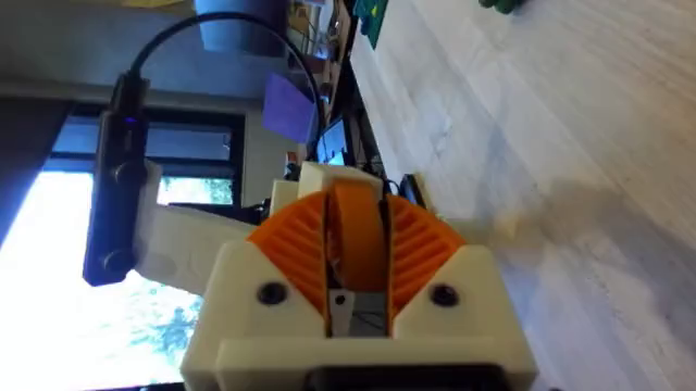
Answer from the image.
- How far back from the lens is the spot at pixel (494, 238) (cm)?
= 34.0
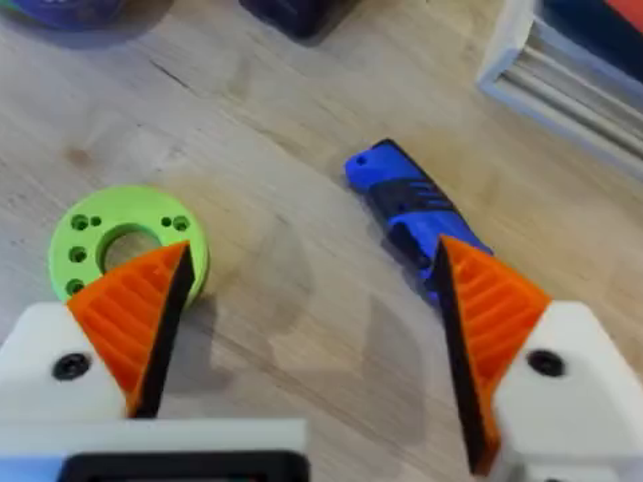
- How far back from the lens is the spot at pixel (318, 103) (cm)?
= 36.5
